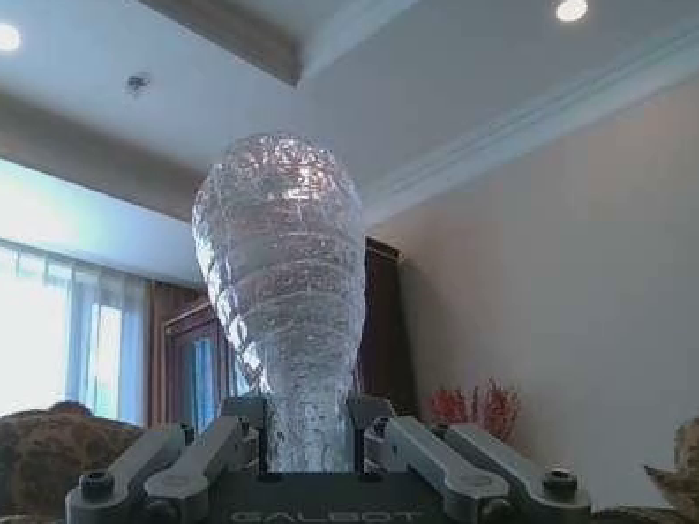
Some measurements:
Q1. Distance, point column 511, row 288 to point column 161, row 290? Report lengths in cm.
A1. ~230.5 centimeters

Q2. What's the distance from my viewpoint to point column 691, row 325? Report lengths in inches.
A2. ~107.0 inches

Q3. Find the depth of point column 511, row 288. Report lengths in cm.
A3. ~325.1 centimeters

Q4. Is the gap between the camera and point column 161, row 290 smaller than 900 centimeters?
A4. yes

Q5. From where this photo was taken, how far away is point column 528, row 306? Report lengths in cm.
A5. ~317.0 centimeters

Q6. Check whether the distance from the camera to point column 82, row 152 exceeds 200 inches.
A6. no

